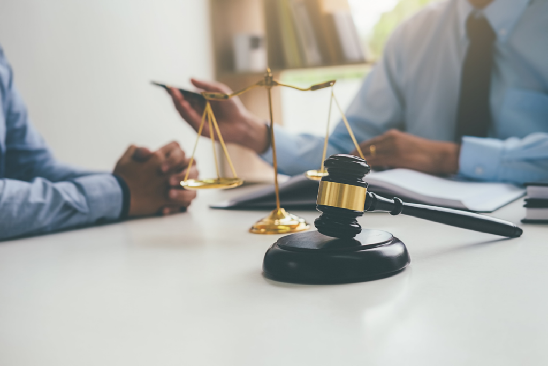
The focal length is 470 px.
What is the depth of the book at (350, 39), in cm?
233.8
